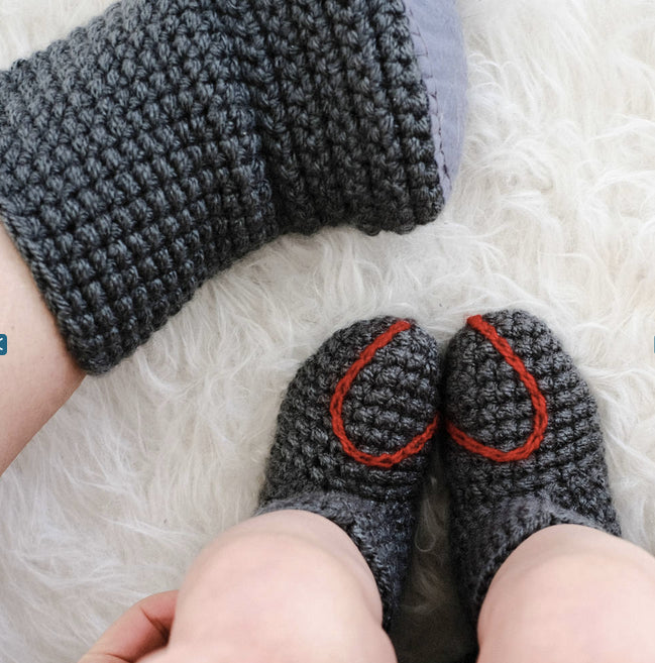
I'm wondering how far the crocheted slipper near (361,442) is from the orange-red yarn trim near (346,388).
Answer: 2.3 cm.
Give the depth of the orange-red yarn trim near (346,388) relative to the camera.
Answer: 45.0 cm.
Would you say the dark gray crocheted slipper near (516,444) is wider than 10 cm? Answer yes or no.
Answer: No.
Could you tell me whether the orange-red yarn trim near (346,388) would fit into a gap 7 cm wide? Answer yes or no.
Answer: Yes.
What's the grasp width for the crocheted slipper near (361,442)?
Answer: 6.2 cm.
